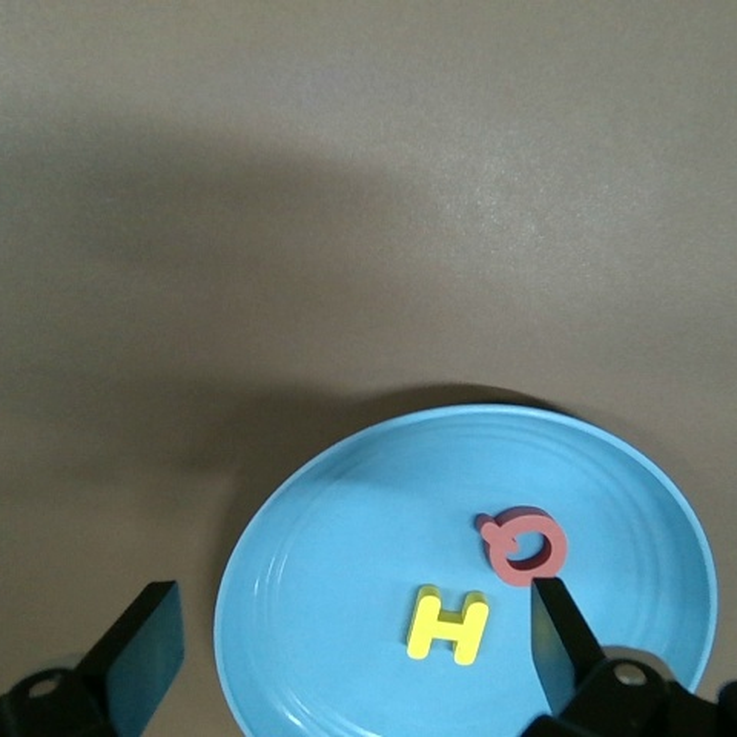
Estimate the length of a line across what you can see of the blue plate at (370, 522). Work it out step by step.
Real size ≈ 18.4 cm
Edges: (226, 571), (714, 571)
Size in the image = 714 - 226 = 488 px
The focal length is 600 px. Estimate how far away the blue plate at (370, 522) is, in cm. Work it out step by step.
Depth = focal length · real size / size in the image = 600 · 18.4 / 488 = 22.6 cm
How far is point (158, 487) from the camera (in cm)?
23.2
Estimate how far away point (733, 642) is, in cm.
26.8
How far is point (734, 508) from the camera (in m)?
0.250
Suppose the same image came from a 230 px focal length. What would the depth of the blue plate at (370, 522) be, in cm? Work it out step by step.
Depth = focal length · real size / size in the image = 230 · 18.4 / 488 = 8.7 cm
